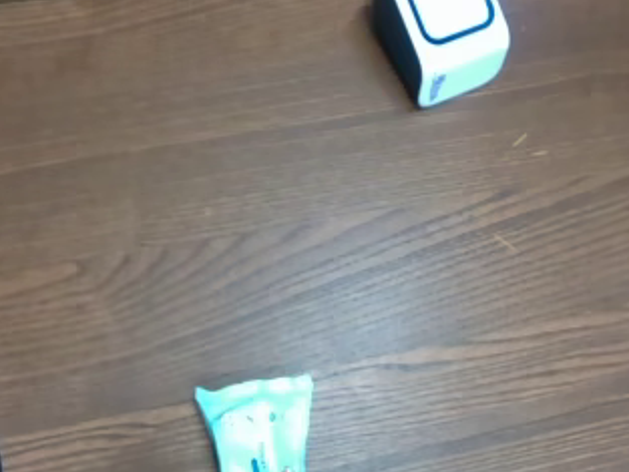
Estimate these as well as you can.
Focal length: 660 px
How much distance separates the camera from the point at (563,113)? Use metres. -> about 0.604 metres
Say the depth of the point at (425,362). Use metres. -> about 0.516 metres
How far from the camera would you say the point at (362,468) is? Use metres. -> about 0.486 metres
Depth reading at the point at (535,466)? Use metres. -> about 0.495 metres
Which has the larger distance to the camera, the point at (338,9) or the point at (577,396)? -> the point at (338,9)
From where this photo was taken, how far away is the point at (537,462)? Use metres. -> about 0.496 metres
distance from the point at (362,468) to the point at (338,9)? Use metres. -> about 0.414 metres
